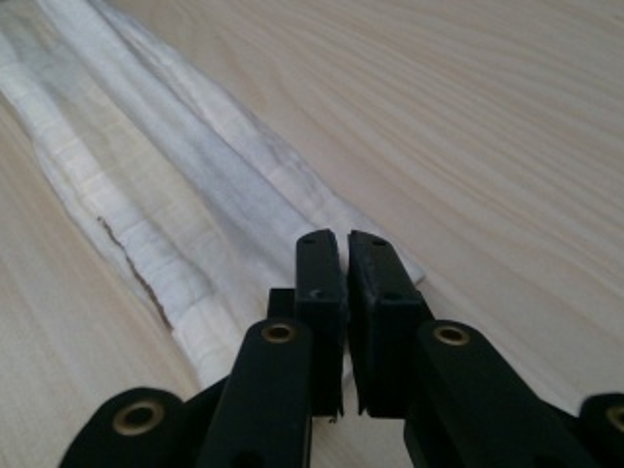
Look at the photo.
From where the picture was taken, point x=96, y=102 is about 21 cm away.
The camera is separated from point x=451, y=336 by 7 cm.
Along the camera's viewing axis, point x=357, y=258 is 9 cm out.
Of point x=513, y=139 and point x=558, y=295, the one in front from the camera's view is point x=558, y=295.
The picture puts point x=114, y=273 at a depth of 16 cm.
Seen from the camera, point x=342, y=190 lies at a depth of 18 cm.
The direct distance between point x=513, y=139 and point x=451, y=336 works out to 16 cm.
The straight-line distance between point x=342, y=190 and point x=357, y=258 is 10 cm.
